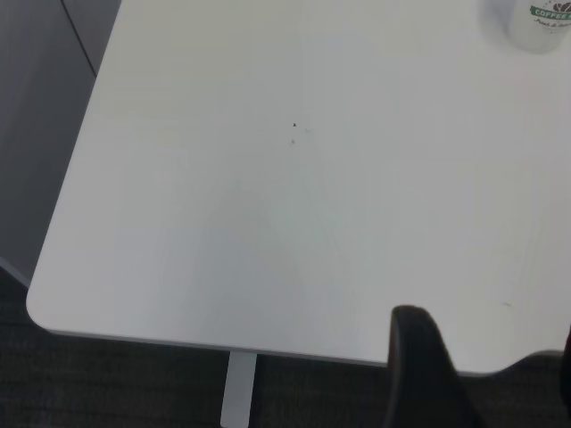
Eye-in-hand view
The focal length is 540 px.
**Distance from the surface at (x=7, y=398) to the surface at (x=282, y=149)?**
1.1 m.

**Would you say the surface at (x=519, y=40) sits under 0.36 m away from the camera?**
No.

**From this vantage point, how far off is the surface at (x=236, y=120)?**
0.6 m.

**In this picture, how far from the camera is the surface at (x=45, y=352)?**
1.3 m.

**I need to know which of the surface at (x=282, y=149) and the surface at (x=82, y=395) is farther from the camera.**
The surface at (x=82, y=395).

